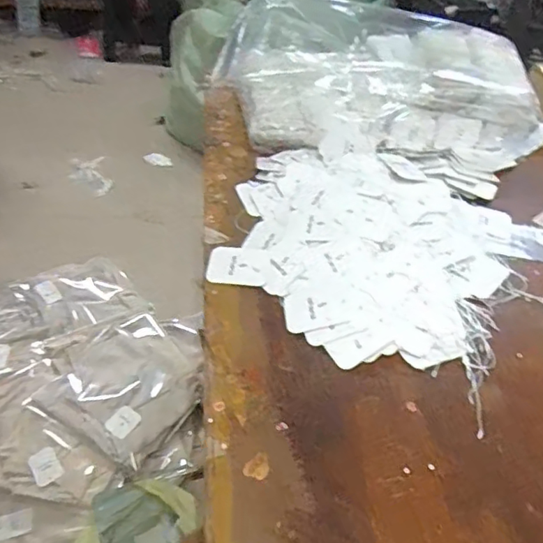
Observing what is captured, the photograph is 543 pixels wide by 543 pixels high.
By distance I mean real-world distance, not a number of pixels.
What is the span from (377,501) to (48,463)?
0.812 metres

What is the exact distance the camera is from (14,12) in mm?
2496

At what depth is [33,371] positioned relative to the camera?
47.81 inches

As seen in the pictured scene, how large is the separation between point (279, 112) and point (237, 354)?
1.302 ft

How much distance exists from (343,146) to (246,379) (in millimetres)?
394

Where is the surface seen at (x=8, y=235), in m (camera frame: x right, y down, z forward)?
(-0.826, -0.112, 1.731)

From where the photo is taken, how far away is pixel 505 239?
2.360ft

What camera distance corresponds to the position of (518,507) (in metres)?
0.472

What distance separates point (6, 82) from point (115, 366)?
5.406 ft

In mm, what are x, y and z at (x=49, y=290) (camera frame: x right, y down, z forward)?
(-591, 51, 1468)

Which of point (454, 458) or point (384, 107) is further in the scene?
point (384, 107)

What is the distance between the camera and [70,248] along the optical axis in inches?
68.76

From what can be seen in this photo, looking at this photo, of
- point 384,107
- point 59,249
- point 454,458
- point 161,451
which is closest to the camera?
point 454,458

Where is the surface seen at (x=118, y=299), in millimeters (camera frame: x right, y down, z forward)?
(-412, 75, 1494)

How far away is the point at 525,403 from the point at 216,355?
309 millimetres

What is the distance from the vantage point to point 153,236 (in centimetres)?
178.3

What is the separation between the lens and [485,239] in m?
0.704

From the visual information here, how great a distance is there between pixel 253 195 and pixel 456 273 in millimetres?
272

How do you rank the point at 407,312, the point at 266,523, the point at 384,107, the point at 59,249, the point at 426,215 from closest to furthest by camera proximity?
1. the point at 266,523
2. the point at 407,312
3. the point at 426,215
4. the point at 384,107
5. the point at 59,249

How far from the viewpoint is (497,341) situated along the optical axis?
596mm

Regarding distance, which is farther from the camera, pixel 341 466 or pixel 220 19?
pixel 220 19

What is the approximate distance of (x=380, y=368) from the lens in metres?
0.555

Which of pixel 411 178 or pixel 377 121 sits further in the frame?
pixel 377 121
